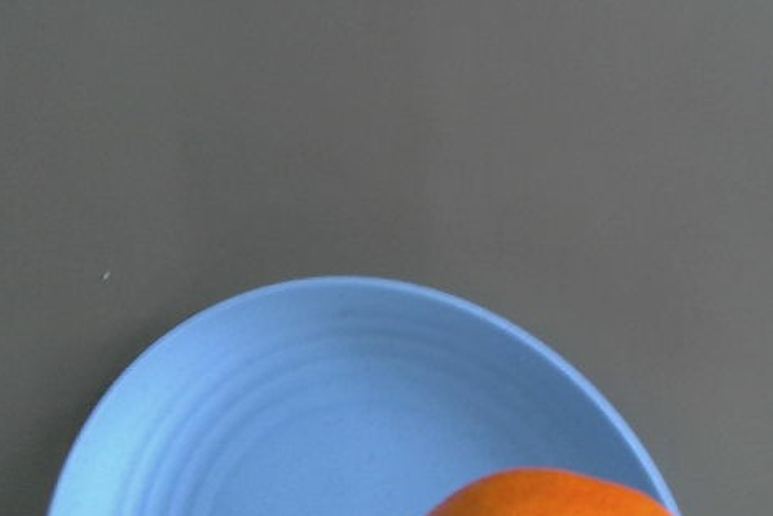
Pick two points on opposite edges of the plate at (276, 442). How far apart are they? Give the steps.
True size ≈ 18.7 cm
Opposite edges: (81, 431), (632, 431)
Size in pixels = 632 - 81 = 551 px
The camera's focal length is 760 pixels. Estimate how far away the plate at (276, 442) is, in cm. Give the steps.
Distance from the camera = focal length × true size / size in pixels = 760 × 18.7 / 551 = 25.8 cm
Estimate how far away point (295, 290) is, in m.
0.26
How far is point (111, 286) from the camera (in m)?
0.30
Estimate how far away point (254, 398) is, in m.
0.28
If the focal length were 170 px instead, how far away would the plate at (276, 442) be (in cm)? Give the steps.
Distance from the camera = focal length × true size / size in pixels = 170 × 18.7 / 551 = 5.8 cm
